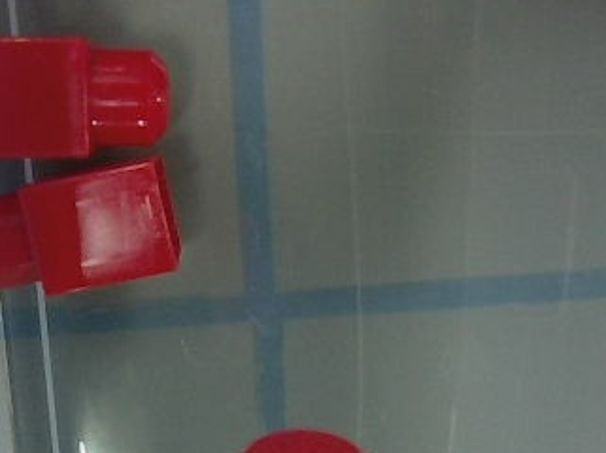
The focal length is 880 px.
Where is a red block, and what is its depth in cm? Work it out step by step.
Position in the image: (23, 97)
Endpoints: (55, 38), (55, 157)
Apparent size = 157 - 38 = 119 px
Real size ~ 3.0 cm
Depth = focal length * real size / apparent size = 880 * 3.0 / 119 = 22.2 cm
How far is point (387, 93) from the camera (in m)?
0.270
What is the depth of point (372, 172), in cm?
27.5
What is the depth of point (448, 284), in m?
0.285
